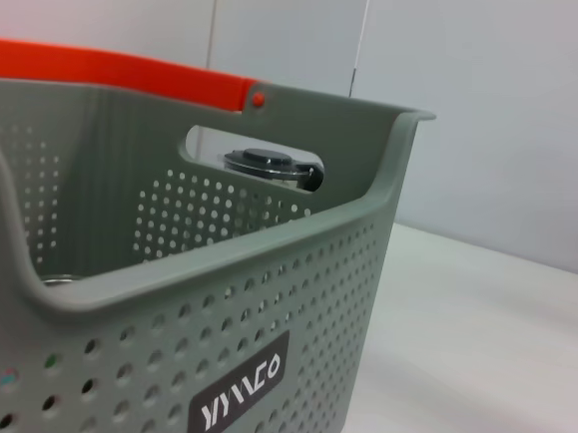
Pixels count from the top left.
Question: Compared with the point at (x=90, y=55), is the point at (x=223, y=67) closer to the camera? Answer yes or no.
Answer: No.

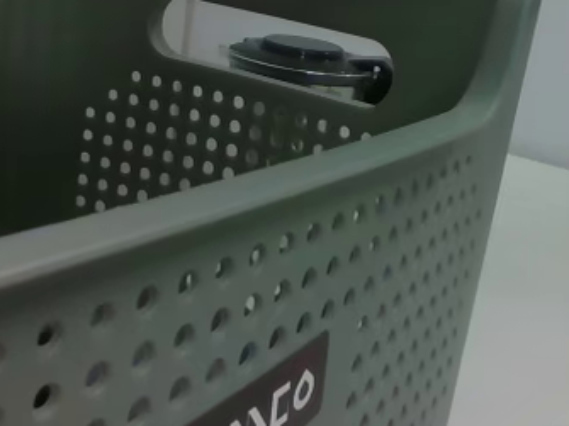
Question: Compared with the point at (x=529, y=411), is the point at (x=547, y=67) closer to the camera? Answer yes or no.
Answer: No.

